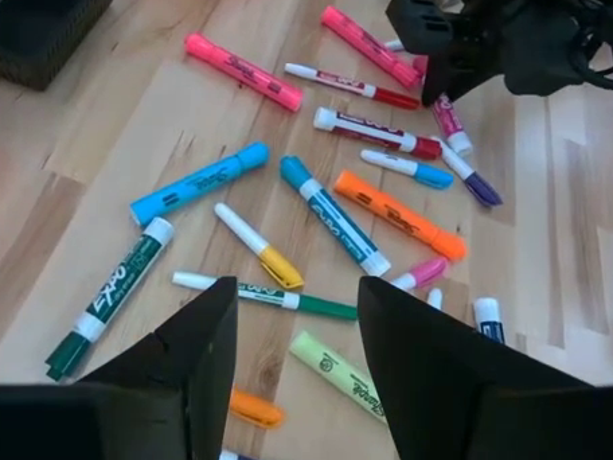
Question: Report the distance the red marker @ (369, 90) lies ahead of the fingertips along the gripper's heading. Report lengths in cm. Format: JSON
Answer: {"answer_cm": 34.4}

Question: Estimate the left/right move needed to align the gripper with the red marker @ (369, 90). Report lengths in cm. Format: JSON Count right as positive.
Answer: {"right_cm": 9.2}

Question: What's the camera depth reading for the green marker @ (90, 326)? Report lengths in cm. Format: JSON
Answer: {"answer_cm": 26.8}

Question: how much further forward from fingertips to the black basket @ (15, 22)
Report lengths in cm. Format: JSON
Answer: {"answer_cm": 31.9}

